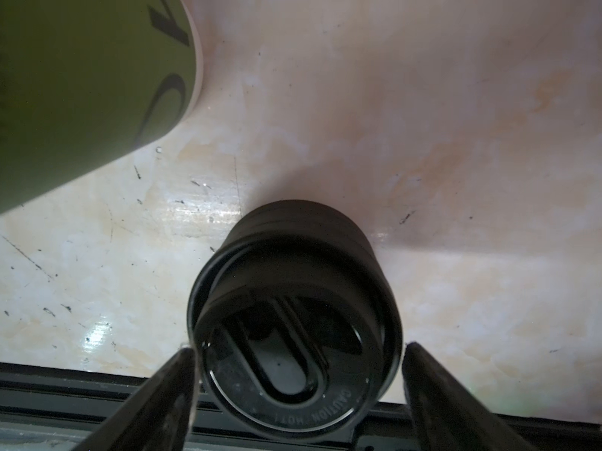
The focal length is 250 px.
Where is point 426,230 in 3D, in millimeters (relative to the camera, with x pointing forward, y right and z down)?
(131, 65, 2)

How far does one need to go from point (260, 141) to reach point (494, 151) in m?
0.107

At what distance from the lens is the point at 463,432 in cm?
6.5

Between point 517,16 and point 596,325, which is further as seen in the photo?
point 596,325

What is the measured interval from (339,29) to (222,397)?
5.63 inches

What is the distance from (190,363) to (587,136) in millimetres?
185

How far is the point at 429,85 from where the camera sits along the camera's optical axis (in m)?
0.104

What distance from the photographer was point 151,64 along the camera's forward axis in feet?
0.206

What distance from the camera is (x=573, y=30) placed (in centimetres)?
9.5

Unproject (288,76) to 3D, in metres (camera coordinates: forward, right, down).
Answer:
(0.105, -0.005, -0.060)

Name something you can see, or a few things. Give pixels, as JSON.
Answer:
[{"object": "lone olive-green cup", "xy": [46, 98]}]

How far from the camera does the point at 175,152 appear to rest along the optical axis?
0.120 meters

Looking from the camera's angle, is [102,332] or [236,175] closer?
[236,175]

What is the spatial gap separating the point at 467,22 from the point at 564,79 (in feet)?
0.154

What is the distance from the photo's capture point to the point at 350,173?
0.396 feet

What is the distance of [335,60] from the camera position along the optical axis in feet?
0.335

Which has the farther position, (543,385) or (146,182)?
(543,385)

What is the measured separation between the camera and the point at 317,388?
9.3 centimetres
